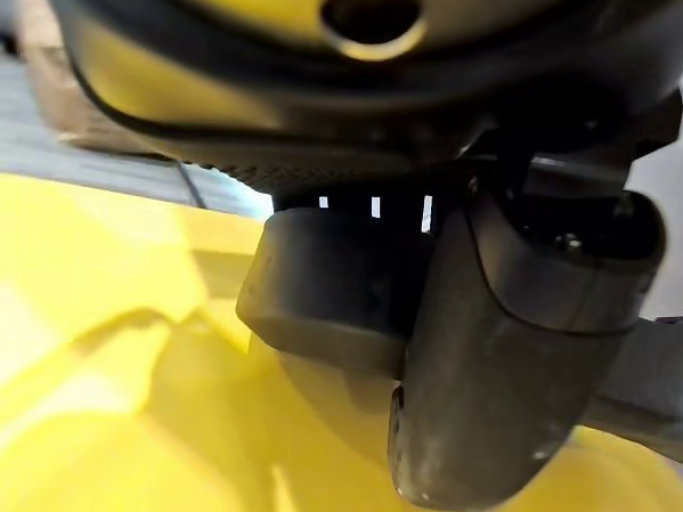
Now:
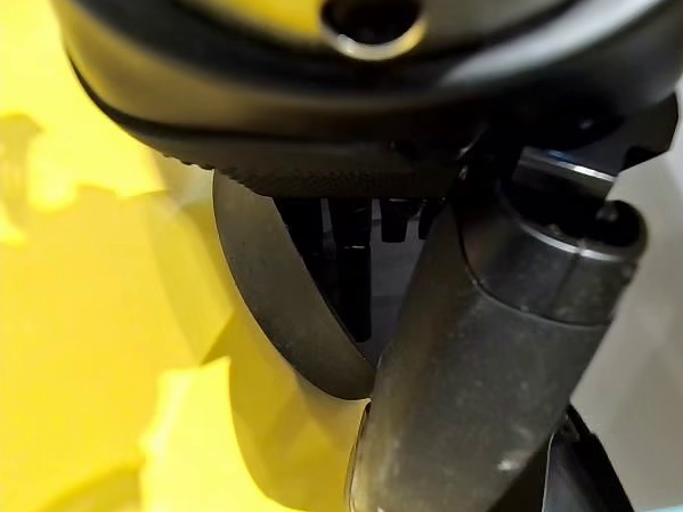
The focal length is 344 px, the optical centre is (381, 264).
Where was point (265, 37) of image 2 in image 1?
on the gripper
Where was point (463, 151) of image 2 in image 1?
on the gripper
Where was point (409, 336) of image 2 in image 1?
on the gripper
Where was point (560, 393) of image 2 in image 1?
on the gripper
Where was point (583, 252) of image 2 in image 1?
moved
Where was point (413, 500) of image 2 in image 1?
moved
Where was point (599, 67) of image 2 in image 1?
on the gripper
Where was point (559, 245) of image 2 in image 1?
moved
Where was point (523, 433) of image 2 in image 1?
on the gripper
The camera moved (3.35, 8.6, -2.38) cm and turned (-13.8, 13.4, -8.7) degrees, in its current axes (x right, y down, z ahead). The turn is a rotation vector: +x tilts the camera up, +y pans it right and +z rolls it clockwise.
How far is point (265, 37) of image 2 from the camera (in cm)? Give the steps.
Match in image 1: it moves with the camera, so can't triangulate
Depth by eye: about 4.2 cm
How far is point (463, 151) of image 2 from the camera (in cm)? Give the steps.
Match in image 1: it moves with the camera, so can't triangulate
Depth by eye: about 5.4 cm
